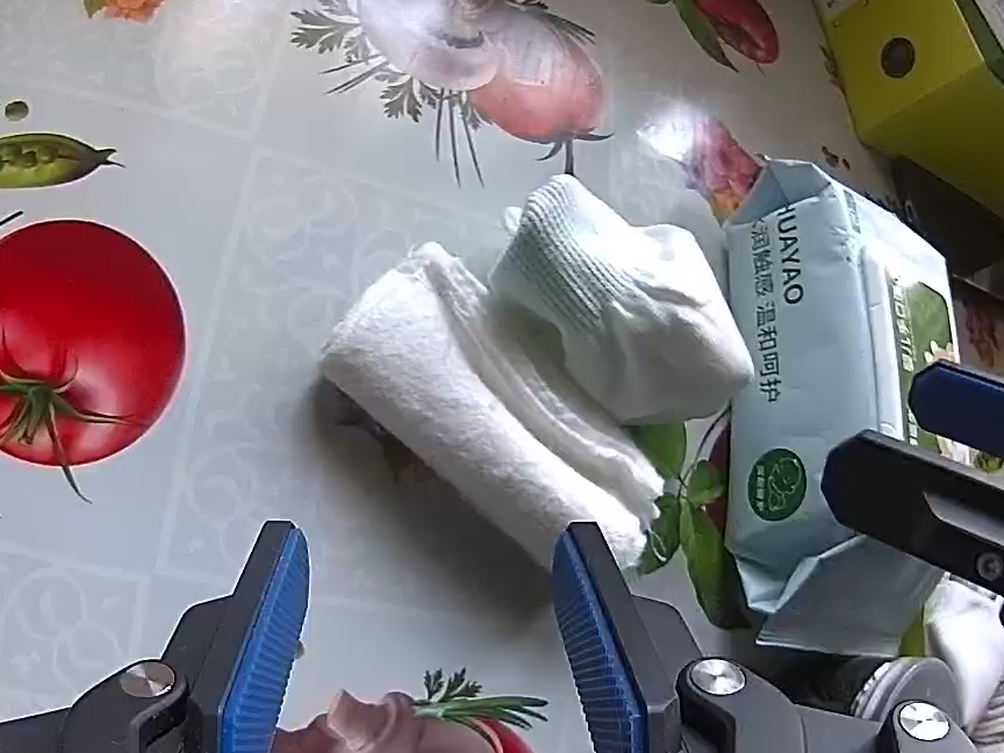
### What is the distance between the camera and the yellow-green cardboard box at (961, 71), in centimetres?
Roughly 27.2 centimetres.

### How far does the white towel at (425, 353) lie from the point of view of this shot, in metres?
It's about 0.187 metres away.

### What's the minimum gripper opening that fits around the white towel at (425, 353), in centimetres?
Just about 4.0 centimetres.

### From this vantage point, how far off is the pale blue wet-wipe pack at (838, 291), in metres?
Roughly 0.211 metres.

